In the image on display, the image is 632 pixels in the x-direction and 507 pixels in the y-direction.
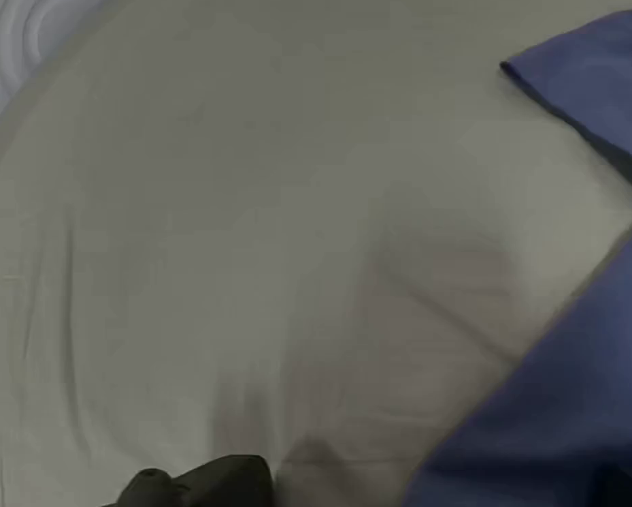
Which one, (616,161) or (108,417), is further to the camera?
(108,417)

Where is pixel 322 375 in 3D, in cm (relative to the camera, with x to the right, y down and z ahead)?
(0.1, 3.6, 11.1)

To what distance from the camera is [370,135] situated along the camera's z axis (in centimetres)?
15.3

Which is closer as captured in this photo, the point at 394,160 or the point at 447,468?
the point at 447,468

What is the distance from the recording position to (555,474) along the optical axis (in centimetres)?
7.8

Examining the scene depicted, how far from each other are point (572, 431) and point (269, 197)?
133 millimetres

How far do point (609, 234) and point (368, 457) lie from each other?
0.103 meters

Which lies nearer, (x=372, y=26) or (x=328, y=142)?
(x=328, y=142)

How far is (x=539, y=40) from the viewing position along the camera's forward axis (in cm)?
15.8

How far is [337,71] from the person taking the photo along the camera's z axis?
186 mm

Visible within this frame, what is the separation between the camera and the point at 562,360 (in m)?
0.088

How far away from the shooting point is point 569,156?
0.118 m

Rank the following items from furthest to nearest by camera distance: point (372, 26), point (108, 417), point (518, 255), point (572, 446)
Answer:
point (372, 26)
point (108, 417)
point (518, 255)
point (572, 446)

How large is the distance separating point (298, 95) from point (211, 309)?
110 mm

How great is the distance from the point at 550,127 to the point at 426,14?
0.118 m

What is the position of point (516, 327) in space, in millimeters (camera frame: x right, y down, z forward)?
(56, 21, 97)

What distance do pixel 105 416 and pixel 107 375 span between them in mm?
16

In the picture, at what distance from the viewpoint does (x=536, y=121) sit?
0.428 feet

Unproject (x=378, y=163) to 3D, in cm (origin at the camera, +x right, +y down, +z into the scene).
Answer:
(2.2, -3.4, 14.3)

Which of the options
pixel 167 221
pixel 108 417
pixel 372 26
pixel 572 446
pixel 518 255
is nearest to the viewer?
pixel 572 446

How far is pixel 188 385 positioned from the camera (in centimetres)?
12.6

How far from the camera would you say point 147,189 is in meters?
0.191

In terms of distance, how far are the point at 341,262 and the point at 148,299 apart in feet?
0.273
